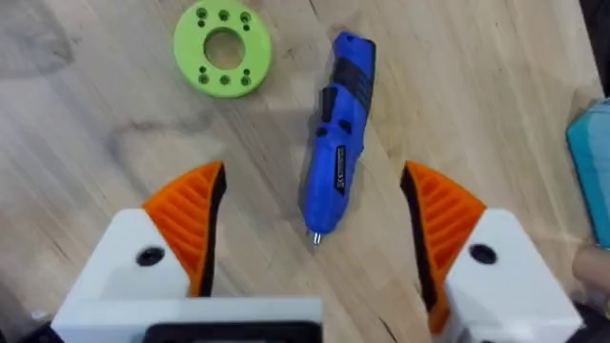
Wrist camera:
How long is the screwdriver from one end to the other?
Options: 8.9 inches | 5.3 inches
8.9 inches
Find the depth of the screwdriver.
Options: 20.1 inches | 8.9 inches | 13.4 inches | 5.9 inches
13.4 inches
